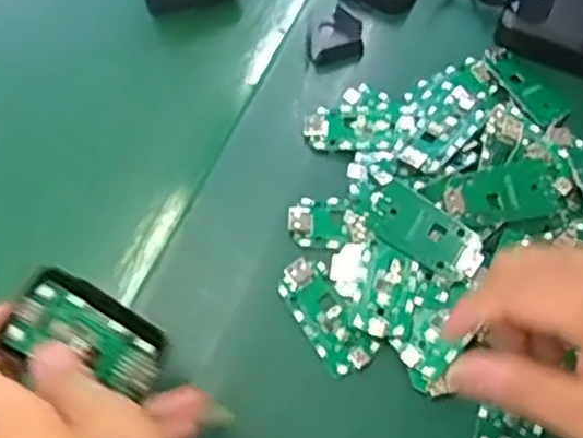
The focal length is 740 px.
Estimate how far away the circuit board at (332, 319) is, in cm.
39.0
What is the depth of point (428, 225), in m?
0.40
